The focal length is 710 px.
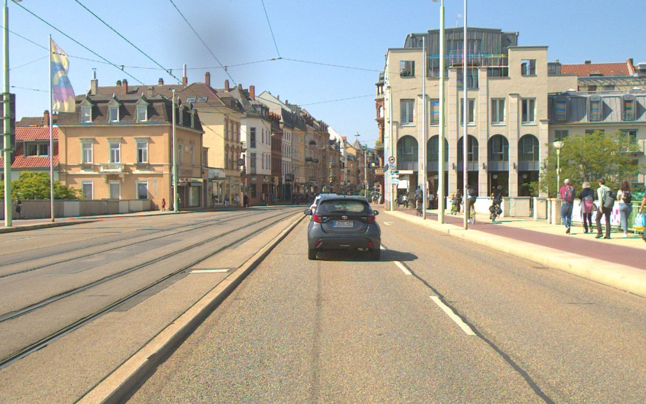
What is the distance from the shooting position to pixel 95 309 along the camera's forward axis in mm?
9022

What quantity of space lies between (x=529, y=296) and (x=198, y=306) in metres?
5.02

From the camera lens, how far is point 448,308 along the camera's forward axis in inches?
376

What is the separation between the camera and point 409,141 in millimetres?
67355

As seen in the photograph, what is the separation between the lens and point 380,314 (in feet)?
29.7

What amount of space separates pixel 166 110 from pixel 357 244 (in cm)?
5672

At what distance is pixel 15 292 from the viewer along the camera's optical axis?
10681 millimetres

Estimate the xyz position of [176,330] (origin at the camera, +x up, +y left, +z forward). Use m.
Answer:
(-1.28, 1.54, 7.47)

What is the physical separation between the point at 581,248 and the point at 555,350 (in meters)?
11.2

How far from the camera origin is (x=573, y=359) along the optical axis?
262 inches

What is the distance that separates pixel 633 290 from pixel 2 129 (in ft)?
103

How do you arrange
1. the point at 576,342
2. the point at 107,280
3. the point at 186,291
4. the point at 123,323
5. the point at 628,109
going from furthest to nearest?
1. the point at 628,109
2. the point at 107,280
3. the point at 186,291
4. the point at 123,323
5. the point at 576,342

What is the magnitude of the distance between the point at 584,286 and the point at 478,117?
5617 cm

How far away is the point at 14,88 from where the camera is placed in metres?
34.5

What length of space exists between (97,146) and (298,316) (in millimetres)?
65621

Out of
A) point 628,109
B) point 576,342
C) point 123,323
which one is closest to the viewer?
point 576,342

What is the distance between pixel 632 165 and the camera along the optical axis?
5661 cm

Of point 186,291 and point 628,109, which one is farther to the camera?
point 628,109

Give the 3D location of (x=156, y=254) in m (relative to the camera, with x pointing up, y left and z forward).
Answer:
(-1.24, 4.07, 17.40)

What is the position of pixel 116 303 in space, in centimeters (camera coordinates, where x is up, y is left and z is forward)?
(-130, 278, 961)

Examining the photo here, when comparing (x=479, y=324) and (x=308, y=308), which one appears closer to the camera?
(x=479, y=324)

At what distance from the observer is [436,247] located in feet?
69.1

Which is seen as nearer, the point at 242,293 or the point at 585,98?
the point at 242,293
